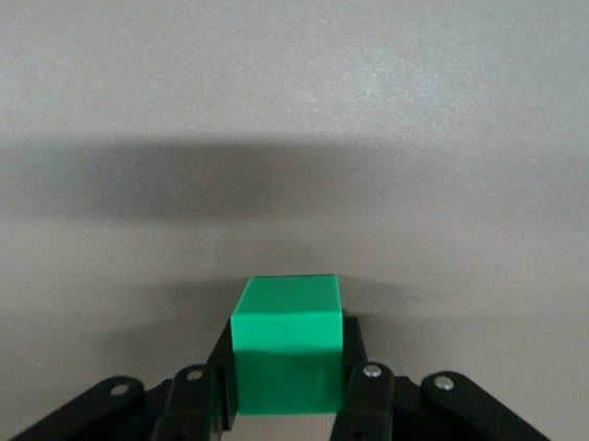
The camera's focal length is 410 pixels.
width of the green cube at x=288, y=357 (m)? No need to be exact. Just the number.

0.03

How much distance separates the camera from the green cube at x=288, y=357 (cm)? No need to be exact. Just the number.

12

